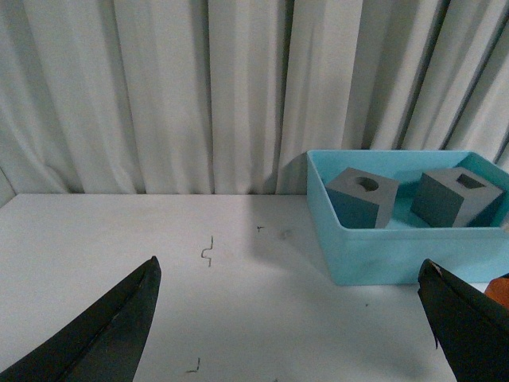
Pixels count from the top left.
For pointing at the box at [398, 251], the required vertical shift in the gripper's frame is down.
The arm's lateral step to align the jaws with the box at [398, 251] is 0.172 m right.
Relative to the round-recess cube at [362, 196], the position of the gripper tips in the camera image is lower.
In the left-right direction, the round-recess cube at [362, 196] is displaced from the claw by 0.152 m right.
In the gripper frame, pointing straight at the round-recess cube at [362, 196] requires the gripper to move down.
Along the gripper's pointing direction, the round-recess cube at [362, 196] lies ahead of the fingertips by 0.328 m.
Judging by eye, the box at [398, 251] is 0.395 m from the camera.
